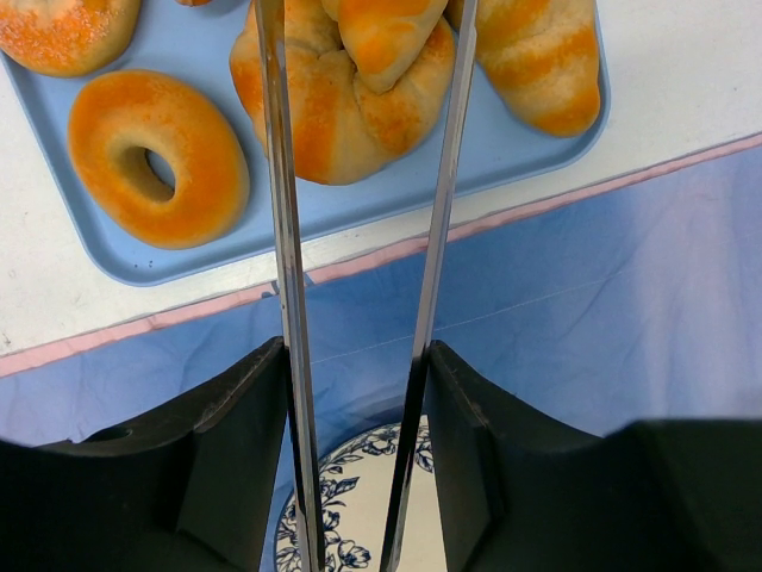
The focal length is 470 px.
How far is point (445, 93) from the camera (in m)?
0.237
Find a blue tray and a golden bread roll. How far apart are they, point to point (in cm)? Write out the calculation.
Blue tray: pixel (183, 42), depth: about 24.9 cm
Golden bread roll: pixel (131, 113), depth: about 22.6 cm
Offset in the image plane: about 5.0 cm
Depth offset = 24.9 - 22.6 = 2.3 cm
Distance = sqrt(offset in the image plane^2 + depth offset^2) = sqrt(5.0^2 + 2.3^2) = 5.5 cm
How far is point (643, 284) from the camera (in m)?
0.273
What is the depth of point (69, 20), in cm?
22.3
